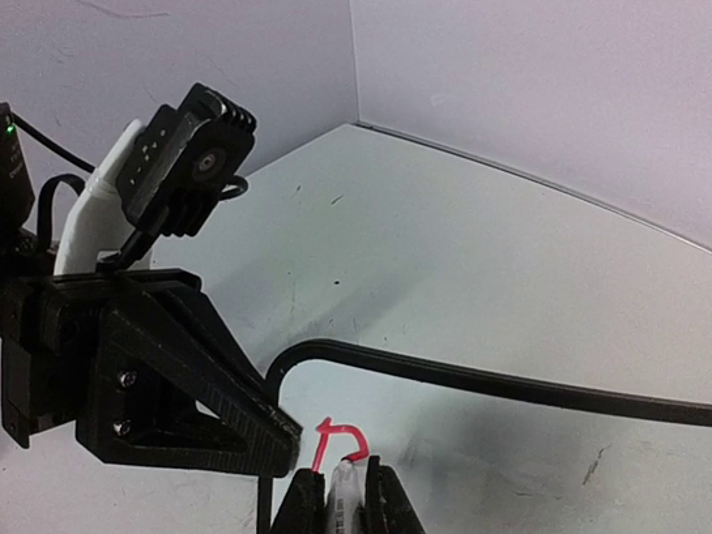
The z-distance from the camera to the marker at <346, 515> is 7.9 cm.
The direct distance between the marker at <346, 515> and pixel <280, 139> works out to 65.0 cm.
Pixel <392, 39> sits 64.5 cm from the camera.
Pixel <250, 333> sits 40.0 cm from the camera.
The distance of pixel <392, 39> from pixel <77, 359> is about 66.0 cm.
